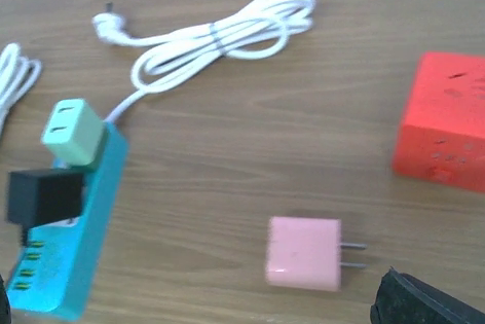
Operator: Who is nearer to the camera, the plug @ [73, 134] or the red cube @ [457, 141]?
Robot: red cube
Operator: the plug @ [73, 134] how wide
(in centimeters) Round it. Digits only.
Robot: 4
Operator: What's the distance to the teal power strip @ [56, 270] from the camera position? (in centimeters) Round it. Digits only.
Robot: 28
